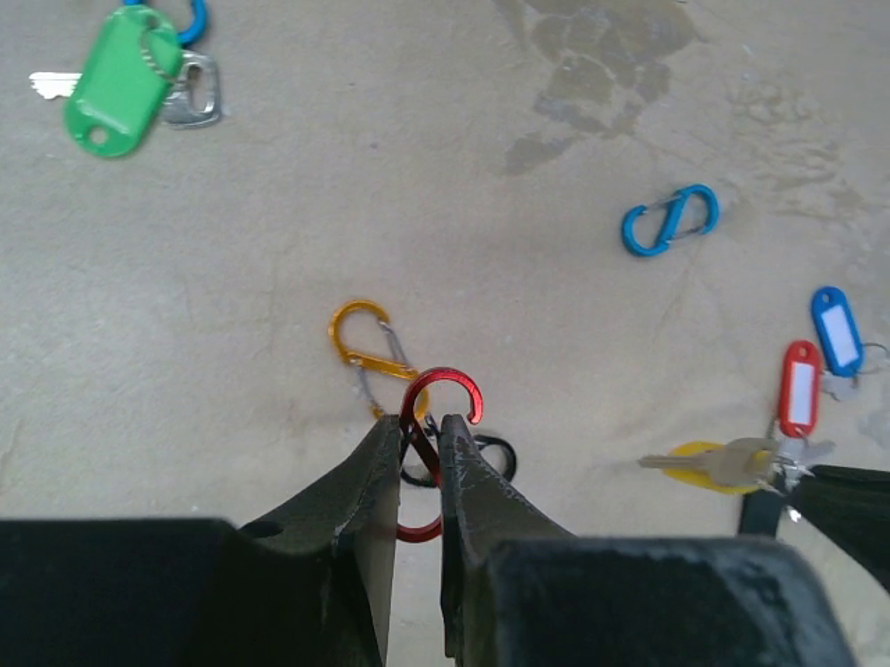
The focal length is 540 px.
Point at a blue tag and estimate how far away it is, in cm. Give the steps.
Position in the image: (832, 316)
Edge pixels: (824, 286), (850, 376)
Span in the image = √((850 - 824)² + (376 - 286)²) = 94 px
Real span ≈ 4.9 cm
Depth = focal length × real span / span in the image = 540 × 4.9 / 94 = 28.1 cm
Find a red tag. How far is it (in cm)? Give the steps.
Position in the image: (801, 367)
Edge pixels: (796, 437), (803, 340)
Span in the image = √((803 - 796)² + (437 - 340)²) = 97 px
Real span ≈ 4.8 cm
Depth = focal length × real span / span in the image = 540 × 4.8 / 97 = 26.7 cm
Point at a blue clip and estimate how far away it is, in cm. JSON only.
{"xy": [675, 204], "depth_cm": 23.6}
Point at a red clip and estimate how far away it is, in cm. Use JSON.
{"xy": [412, 431], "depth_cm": 12.8}
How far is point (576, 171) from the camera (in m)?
0.23
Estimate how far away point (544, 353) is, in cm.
22.5
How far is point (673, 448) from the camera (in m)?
0.25
